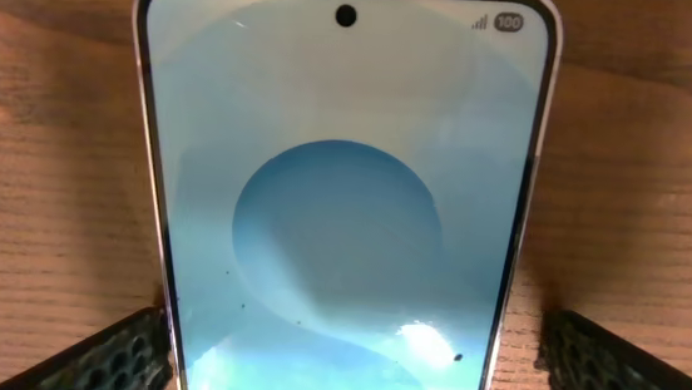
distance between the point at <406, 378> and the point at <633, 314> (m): 0.06
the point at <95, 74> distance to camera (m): 0.08
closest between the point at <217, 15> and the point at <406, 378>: point at <217, 15>
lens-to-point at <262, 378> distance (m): 0.09
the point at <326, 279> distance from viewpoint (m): 0.08
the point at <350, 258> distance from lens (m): 0.08
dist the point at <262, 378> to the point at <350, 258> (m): 0.04
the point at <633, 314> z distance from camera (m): 0.09
